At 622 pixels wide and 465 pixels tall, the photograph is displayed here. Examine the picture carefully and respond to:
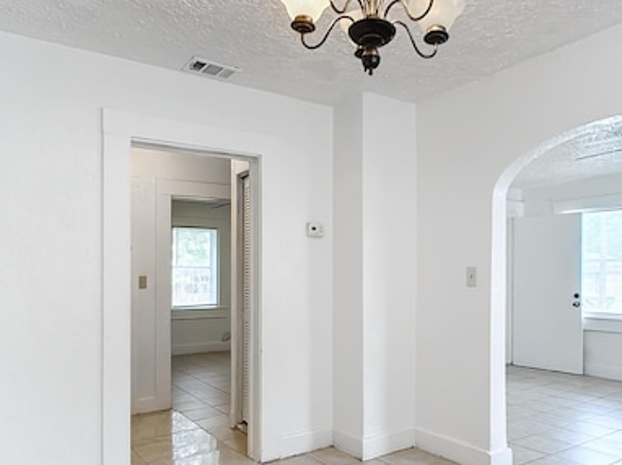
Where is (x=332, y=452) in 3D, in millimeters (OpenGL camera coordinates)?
(158, -1555, -3401)

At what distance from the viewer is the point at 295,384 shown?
342 cm

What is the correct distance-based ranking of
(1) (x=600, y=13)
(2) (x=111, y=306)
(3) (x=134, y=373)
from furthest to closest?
(3) (x=134, y=373) → (2) (x=111, y=306) → (1) (x=600, y=13)

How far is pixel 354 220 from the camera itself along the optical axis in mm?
3469

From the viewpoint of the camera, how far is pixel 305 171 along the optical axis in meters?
3.56

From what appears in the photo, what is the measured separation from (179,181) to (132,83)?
196 centimetres

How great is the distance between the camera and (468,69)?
3.05 m

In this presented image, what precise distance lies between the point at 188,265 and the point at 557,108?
6.45m

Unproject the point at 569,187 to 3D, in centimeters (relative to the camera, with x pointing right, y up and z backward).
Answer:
(336, 57, -640)

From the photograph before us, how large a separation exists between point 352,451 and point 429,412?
61 cm

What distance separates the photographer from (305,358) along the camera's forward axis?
11.4ft

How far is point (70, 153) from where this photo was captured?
2801 mm

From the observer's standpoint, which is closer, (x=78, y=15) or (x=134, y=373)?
(x=78, y=15)

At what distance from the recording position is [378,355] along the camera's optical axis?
11.1ft

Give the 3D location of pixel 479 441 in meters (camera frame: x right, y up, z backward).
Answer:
(1.08, -1.34, -3.07)

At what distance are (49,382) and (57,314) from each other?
361 mm

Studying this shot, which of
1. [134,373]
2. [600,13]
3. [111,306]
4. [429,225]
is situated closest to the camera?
[600,13]

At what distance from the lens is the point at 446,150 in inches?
136

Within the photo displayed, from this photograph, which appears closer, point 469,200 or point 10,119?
point 10,119

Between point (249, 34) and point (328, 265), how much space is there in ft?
5.39

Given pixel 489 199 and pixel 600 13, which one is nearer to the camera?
pixel 600 13

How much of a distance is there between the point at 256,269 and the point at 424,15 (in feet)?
7.02

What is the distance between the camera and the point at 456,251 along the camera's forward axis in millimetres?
3350
